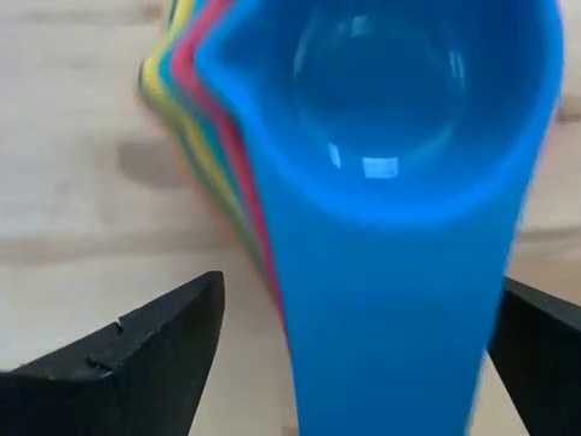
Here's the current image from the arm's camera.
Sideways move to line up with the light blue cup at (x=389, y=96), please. 0.2 inches to the right
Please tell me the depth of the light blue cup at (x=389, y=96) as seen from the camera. About 3.3 inches
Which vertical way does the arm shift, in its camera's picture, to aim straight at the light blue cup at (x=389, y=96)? Up
